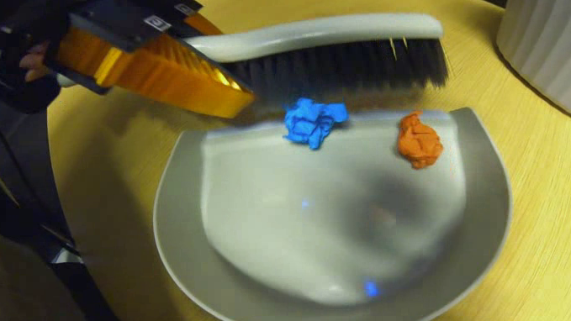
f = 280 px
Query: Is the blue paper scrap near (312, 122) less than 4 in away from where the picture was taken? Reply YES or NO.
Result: NO
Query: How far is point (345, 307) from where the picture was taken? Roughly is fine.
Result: 13 cm
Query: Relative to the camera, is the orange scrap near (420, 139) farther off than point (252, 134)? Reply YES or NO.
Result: NO
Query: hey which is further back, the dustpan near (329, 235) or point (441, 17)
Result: Point (441, 17)
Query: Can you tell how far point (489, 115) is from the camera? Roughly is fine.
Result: 19 cm
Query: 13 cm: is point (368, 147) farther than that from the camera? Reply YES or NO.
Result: YES
